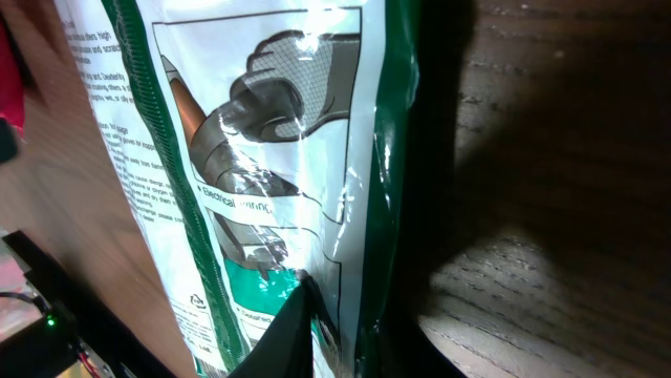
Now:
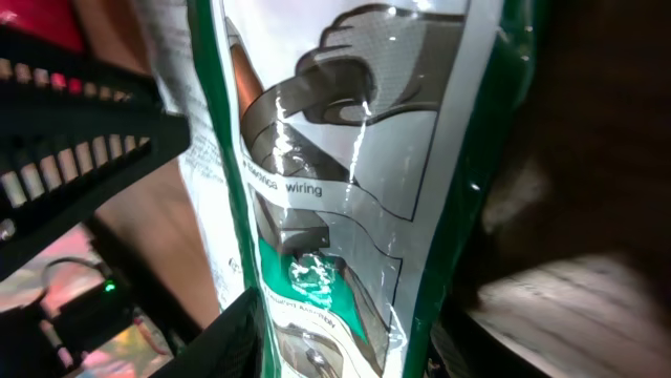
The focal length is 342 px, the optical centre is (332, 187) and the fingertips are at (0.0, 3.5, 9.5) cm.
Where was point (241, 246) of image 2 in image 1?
[204, 274]
